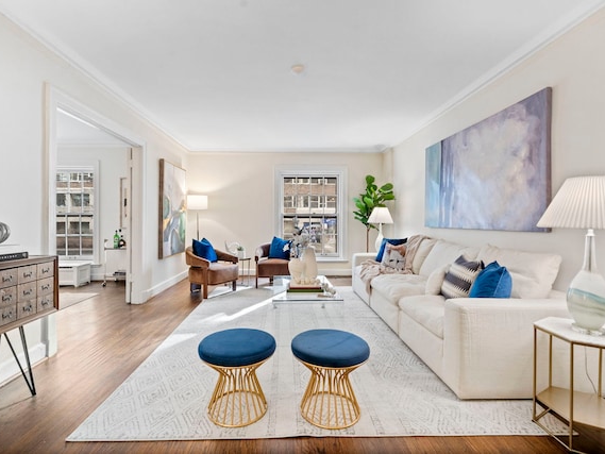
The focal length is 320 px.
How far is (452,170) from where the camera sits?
4.05m

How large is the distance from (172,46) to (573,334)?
3.40 metres

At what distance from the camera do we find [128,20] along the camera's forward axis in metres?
2.35

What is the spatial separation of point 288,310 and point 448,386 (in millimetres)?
2201

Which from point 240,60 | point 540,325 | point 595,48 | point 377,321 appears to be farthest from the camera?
point 377,321

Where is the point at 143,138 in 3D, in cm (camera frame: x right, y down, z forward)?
(-220, -121, 438)

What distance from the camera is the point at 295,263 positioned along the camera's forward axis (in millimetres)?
3808

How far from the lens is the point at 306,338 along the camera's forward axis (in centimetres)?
199

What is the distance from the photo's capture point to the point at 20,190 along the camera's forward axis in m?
2.36

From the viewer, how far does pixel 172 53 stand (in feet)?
9.24

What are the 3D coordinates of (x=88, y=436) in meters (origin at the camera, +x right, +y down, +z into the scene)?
(-1.15, 1.13, 1.71)

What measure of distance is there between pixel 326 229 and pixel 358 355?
16.7ft

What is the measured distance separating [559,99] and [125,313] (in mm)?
4868

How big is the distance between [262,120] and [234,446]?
406 centimetres

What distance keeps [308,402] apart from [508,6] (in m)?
2.93

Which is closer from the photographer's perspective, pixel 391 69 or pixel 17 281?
pixel 17 281

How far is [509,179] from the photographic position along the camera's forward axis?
3046 millimetres

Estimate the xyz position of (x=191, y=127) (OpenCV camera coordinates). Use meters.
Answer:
(-1.74, -1.57, 5.02)

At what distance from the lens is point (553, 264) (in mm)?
2428

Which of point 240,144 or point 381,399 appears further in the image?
point 240,144

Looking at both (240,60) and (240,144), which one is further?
(240,144)

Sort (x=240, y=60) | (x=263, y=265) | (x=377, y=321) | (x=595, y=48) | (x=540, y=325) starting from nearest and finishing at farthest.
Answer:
(x=540, y=325), (x=595, y=48), (x=240, y=60), (x=377, y=321), (x=263, y=265)

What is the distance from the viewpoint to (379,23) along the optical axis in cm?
243
